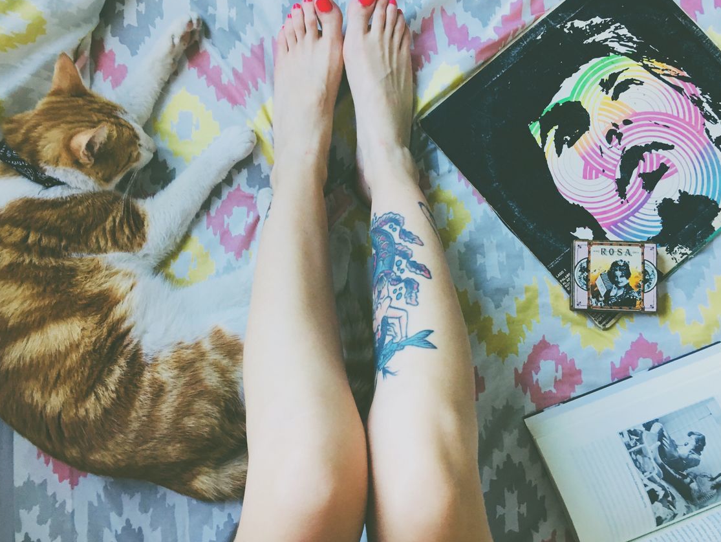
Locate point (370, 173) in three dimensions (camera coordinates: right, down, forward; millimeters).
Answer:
(15, -145, 851)

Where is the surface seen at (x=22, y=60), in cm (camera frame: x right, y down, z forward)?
(-50, -31, 84)

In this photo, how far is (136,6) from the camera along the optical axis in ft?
2.99

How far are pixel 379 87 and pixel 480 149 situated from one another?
182 millimetres

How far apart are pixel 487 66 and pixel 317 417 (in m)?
0.59

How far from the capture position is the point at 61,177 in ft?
2.78

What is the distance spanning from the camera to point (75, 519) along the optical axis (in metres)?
0.78

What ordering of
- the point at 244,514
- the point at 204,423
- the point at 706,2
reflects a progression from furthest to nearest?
the point at 706,2, the point at 204,423, the point at 244,514

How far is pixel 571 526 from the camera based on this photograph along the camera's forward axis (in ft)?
2.49

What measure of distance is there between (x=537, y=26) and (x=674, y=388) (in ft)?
1.86

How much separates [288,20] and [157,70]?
219mm

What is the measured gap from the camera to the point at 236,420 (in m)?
0.75

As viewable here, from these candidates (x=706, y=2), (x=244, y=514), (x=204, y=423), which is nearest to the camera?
(x=244, y=514)

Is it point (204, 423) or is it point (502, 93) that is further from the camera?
point (502, 93)

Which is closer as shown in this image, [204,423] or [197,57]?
[204,423]

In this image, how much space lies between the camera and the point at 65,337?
2.48 feet

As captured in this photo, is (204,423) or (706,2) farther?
(706,2)

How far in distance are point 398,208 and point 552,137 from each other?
27cm

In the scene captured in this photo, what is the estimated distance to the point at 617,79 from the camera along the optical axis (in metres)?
0.86

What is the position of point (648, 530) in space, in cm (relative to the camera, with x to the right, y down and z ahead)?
(38, 35, 75)

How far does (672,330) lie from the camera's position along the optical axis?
813 millimetres

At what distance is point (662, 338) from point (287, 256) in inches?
21.4

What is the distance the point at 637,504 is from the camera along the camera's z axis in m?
0.76
